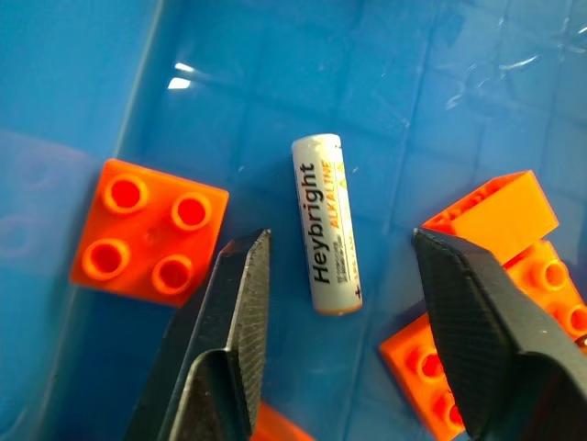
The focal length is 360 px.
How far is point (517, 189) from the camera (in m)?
0.114
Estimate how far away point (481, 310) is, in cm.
6.6
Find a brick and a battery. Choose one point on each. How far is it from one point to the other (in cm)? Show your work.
Brick: pixel (151, 241), depth: about 8.8 cm
Battery: pixel (326, 225), depth: about 10.1 cm
Gap across the image: about 4.4 cm
Depth gap = 10.1 - 8.8 = 1.3 cm
Total distance = sqrt(gap across the image^2 + depth gap^2) = sqrt(4.4^2 + 1.3^2) = 4.6 cm
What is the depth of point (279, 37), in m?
0.116
